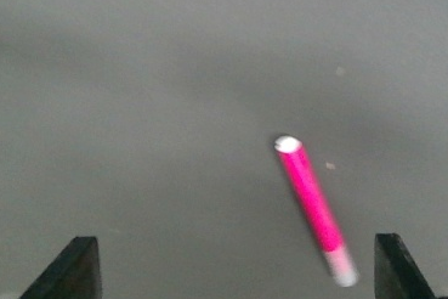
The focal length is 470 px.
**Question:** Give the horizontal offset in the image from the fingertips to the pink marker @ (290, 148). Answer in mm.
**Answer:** 26 right

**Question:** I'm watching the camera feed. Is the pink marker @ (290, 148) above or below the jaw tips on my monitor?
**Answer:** above

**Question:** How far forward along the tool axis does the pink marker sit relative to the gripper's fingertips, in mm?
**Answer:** 172

